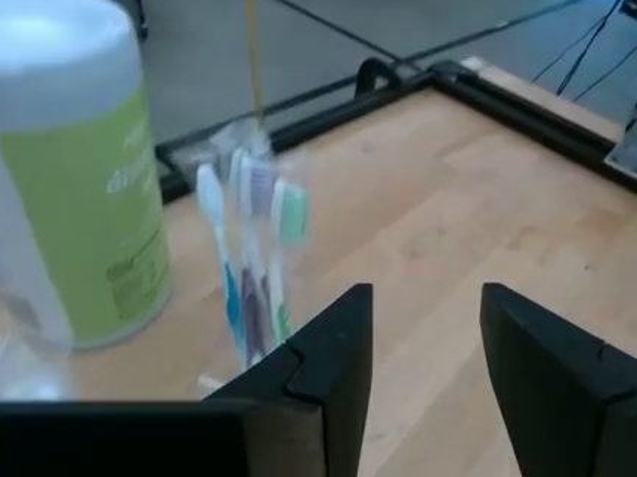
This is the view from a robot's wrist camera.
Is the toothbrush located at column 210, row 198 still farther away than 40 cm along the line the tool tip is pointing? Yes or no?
no
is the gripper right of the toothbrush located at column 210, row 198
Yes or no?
yes
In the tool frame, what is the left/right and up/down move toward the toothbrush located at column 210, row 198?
10.1 cm left / 2.3 cm down
